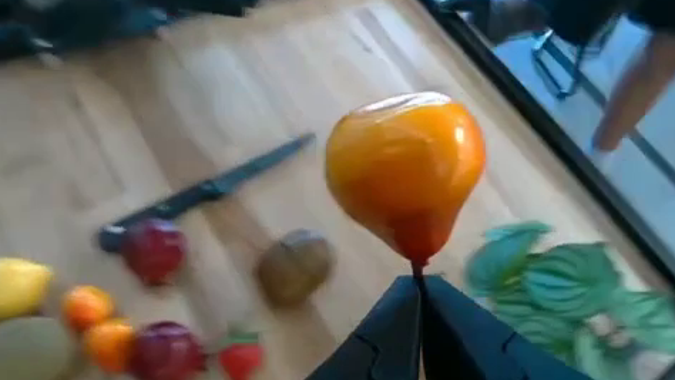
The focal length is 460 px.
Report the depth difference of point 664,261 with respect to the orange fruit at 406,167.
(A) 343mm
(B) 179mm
A
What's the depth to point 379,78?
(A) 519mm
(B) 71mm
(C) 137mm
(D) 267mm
A
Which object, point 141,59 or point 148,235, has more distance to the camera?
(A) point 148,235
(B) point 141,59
B
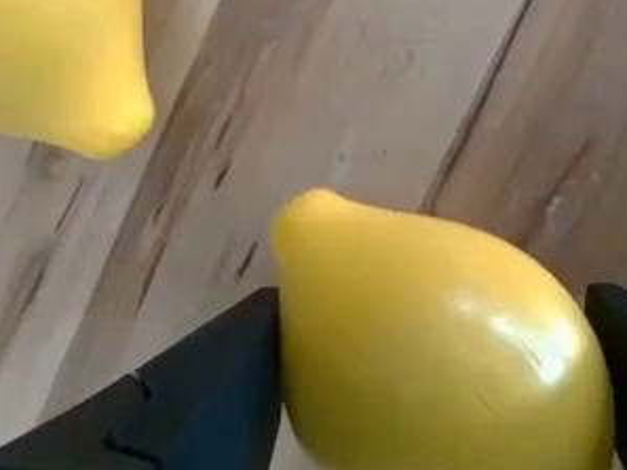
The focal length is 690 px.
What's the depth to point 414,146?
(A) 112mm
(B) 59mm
A
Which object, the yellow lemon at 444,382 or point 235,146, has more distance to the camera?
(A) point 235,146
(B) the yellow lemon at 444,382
A
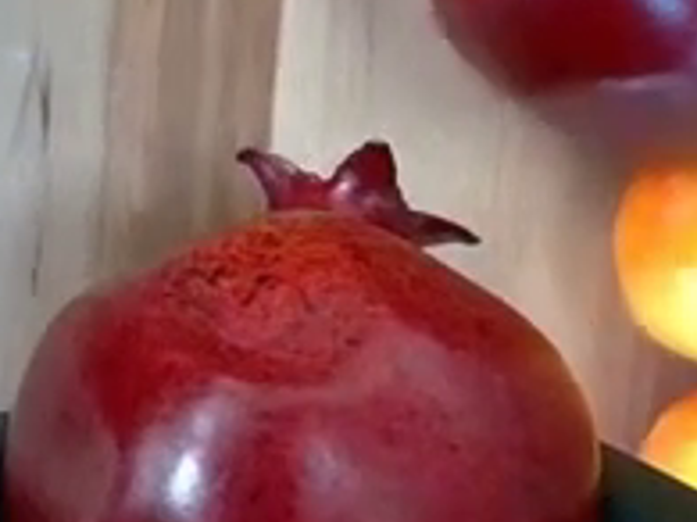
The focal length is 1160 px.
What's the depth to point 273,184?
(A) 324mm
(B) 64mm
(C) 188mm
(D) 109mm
D
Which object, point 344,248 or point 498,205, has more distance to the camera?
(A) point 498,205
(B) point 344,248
A
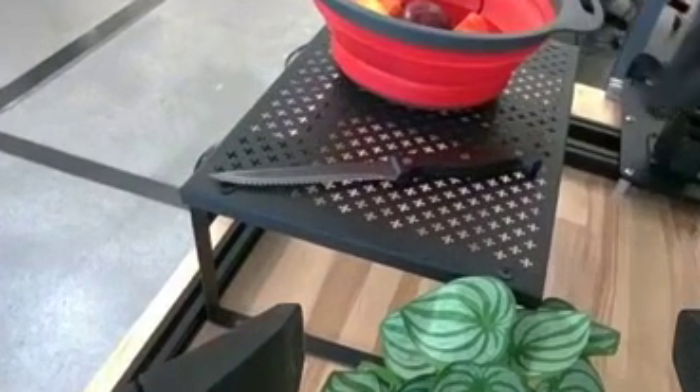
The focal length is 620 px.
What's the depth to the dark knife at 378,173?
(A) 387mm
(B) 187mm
A
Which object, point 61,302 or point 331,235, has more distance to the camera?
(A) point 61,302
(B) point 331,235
A
